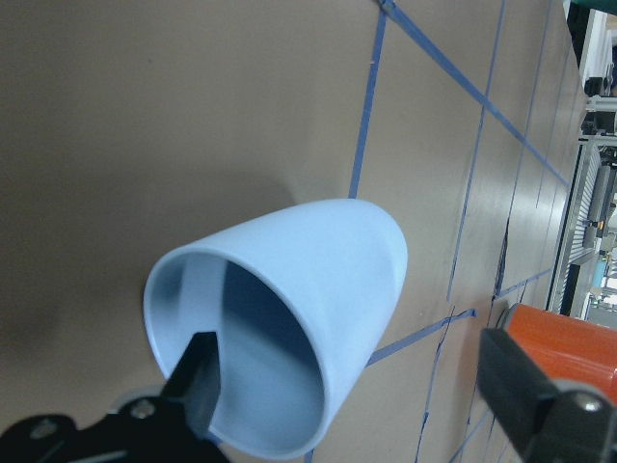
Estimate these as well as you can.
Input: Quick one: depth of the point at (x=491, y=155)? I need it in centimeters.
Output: 52.8 centimeters
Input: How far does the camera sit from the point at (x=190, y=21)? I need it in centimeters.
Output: 16.5 centimeters
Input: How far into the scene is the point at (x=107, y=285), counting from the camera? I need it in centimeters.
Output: 15.7 centimeters
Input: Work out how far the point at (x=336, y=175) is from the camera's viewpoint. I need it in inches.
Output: 10.4 inches
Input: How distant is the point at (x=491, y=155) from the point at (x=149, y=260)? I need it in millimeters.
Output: 457 millimeters
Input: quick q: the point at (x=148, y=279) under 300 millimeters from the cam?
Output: yes
